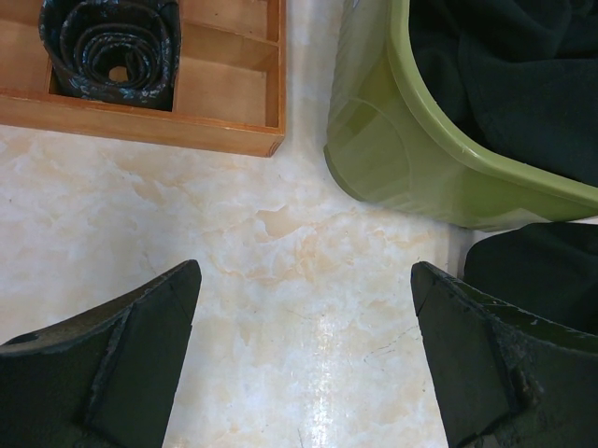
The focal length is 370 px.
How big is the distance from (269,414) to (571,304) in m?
0.24

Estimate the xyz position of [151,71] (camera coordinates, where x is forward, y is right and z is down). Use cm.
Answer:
(28.1, -11.8, -11.9)

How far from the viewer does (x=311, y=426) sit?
1.013 feet

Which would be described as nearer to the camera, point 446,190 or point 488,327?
point 488,327

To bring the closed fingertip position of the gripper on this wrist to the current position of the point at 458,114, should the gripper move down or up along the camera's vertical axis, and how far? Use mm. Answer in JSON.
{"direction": "up", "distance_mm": 90}

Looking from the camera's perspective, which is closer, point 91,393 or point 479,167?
point 91,393

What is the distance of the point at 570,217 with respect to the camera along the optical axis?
0.28 metres

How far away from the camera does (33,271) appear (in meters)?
0.27

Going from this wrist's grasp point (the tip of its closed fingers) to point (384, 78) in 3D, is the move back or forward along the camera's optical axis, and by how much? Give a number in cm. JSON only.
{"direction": "forward", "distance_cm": 7.7}

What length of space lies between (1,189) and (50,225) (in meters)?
0.04

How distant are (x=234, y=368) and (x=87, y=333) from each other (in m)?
0.24

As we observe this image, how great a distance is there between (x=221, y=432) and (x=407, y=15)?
0.32 m

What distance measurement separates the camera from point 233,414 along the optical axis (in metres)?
0.29

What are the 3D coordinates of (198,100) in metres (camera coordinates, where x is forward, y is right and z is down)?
(0.331, -0.096, -0.113)

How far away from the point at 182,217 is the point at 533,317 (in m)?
0.27

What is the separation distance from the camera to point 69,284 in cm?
27.1

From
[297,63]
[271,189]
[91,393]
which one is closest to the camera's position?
[91,393]

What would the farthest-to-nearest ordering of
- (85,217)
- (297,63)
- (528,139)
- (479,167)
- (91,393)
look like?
1. (297,63)
2. (85,217)
3. (528,139)
4. (479,167)
5. (91,393)

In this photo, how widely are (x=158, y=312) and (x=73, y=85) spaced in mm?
210

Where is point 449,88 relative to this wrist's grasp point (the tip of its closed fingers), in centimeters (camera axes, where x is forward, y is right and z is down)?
(8.1, 9.2, -10.6)

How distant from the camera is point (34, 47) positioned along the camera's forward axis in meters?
0.29

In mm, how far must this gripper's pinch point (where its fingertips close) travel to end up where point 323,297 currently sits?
193

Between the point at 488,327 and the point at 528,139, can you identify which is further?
the point at 528,139

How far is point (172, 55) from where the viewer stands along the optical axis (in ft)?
0.88

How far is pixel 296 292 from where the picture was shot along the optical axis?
1.075ft

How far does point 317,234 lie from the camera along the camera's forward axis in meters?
0.35

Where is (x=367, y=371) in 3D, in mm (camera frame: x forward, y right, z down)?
(335, 59, 136)
